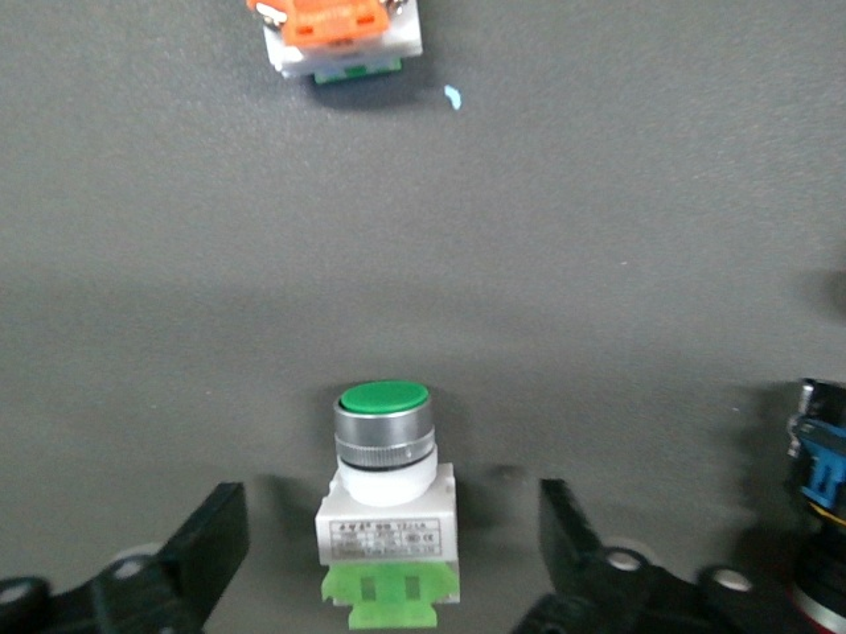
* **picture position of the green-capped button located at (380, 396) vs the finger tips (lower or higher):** higher
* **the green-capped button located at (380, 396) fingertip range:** 47 millimeters
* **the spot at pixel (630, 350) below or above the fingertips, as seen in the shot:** above
